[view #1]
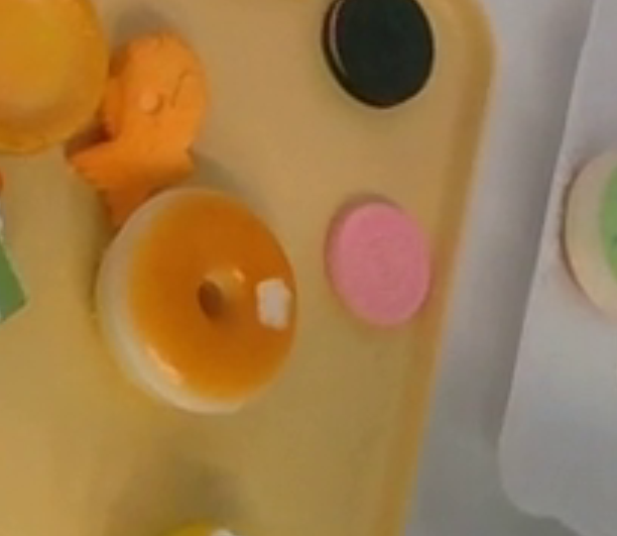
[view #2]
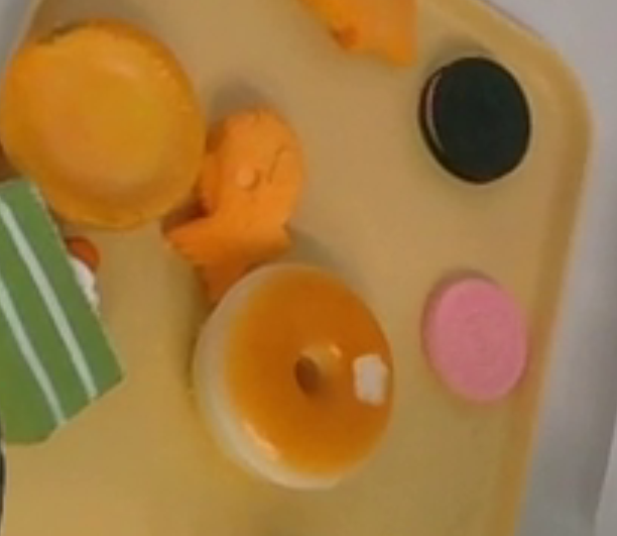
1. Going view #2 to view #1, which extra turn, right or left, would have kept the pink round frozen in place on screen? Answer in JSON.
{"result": "left"}
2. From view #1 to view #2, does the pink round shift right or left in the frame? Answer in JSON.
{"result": "right"}
